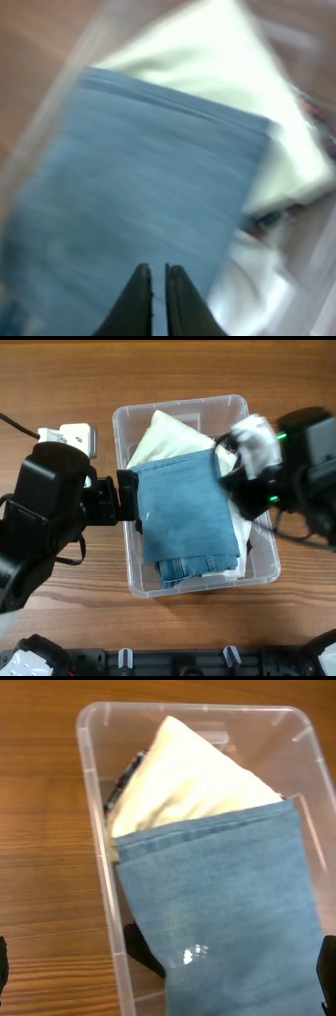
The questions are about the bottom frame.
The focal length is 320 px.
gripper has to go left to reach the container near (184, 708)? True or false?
False.
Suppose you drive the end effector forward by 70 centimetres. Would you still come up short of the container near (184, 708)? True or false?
False.
